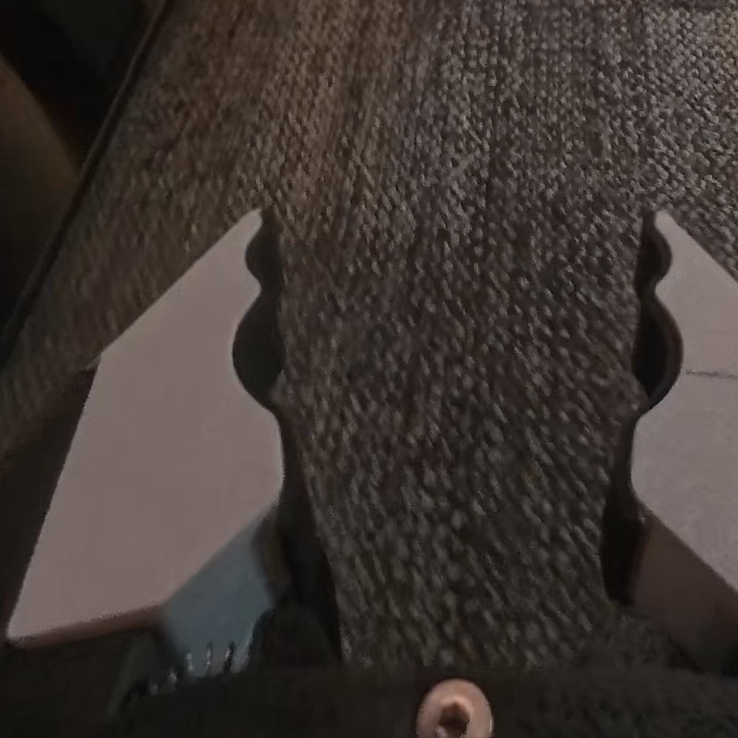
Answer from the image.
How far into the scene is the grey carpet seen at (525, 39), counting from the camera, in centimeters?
37.9 cm
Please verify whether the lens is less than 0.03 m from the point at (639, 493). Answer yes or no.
No
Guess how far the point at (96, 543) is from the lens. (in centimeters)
7.6 cm
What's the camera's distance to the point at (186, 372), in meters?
0.095 m
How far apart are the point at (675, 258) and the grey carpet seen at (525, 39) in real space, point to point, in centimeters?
33.8 cm
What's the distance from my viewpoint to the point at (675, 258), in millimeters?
105 mm
